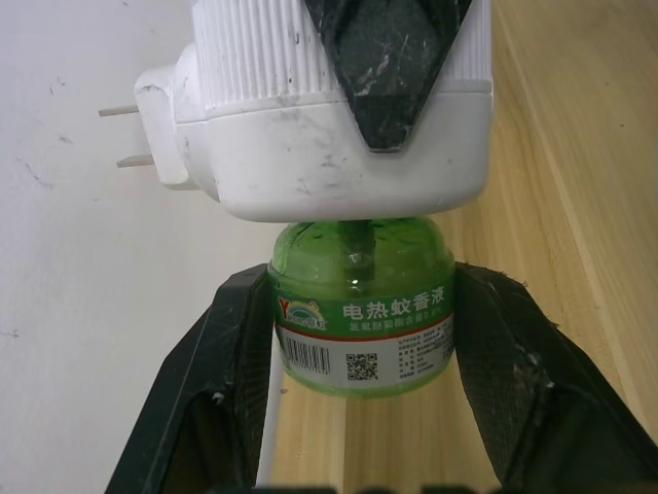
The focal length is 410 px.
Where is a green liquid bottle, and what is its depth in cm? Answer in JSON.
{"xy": [362, 317], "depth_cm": 7.6}
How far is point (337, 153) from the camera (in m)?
0.06
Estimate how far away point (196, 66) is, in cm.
6.7
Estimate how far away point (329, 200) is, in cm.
6.3
